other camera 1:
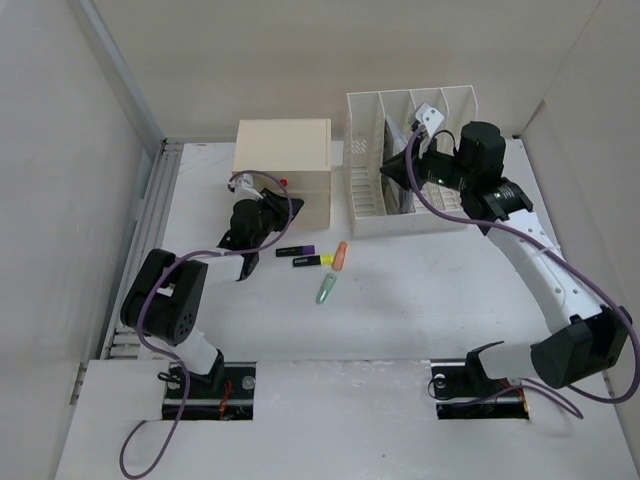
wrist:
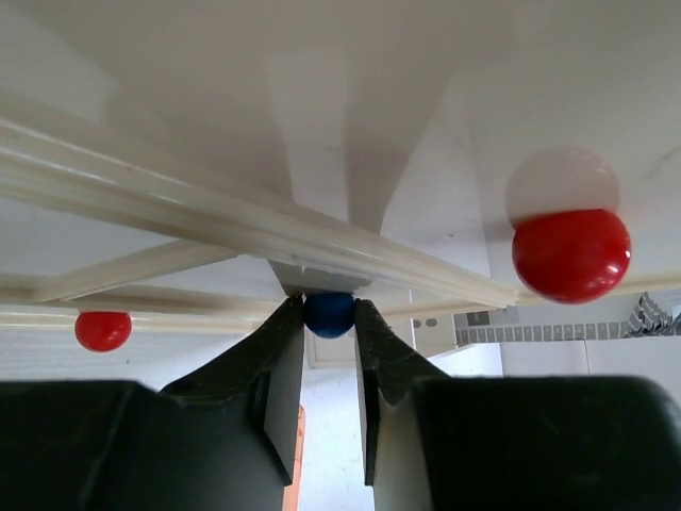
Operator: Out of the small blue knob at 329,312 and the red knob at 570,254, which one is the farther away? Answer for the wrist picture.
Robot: The small blue knob.
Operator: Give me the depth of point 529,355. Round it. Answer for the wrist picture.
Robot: 75 cm.
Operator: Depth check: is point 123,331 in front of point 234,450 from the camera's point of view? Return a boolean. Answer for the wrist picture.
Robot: False
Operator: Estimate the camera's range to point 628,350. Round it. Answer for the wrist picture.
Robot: 67 cm.
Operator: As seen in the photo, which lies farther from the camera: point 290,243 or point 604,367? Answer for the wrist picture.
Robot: Point 604,367.
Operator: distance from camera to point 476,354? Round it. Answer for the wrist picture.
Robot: 66 cm.
